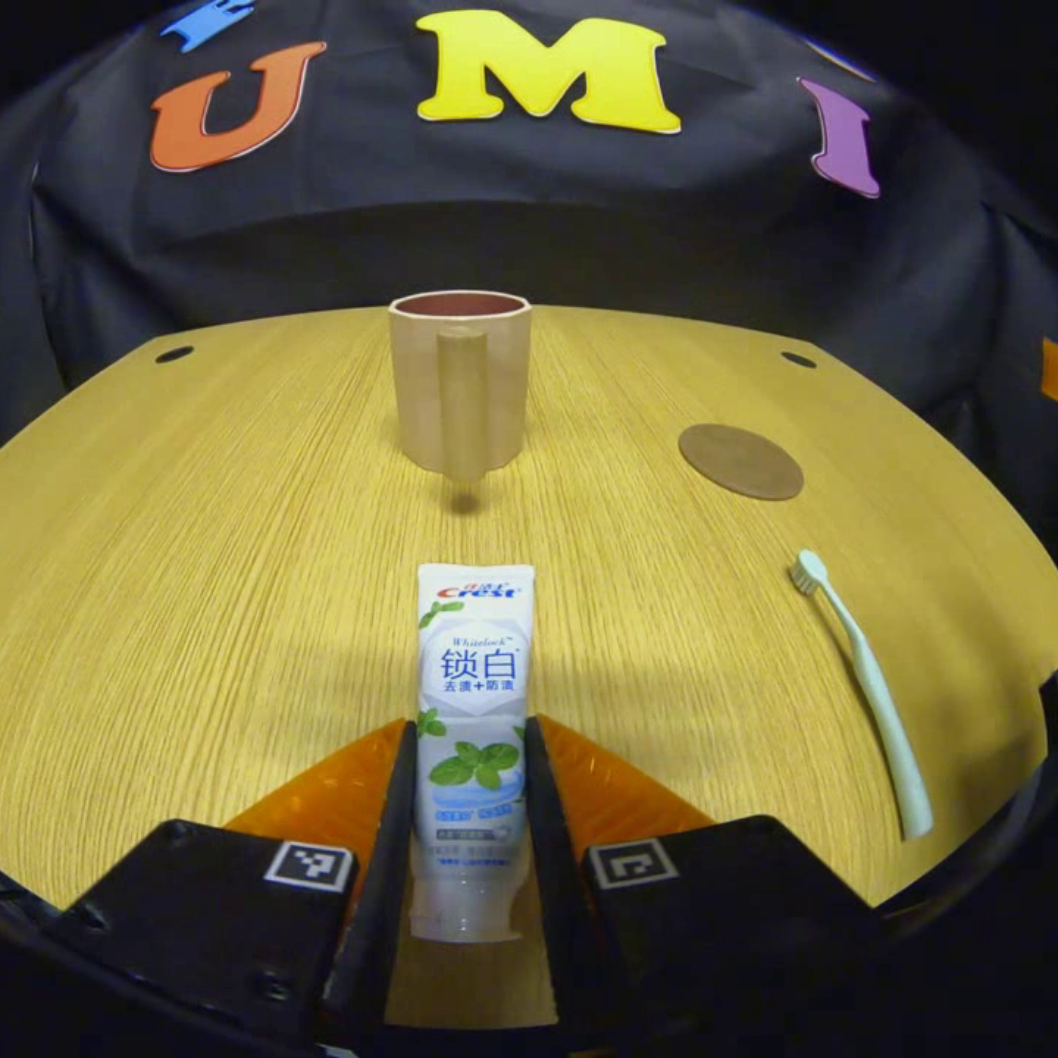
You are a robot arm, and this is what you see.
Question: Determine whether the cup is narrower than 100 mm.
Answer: yes

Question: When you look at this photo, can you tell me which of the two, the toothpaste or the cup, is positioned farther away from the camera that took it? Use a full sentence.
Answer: In this photo, of the toothpaste and the cup, the more distant one is the cup.

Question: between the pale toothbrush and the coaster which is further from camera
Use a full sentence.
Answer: Comparing the coaster and the pale toothbrush, the more distant object is the coaster.

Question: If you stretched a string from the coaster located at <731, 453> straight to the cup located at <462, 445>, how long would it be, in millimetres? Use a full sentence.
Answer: The distance from the coaster located at <731, 453> to the cup located at <462, 445> is 188 mm.

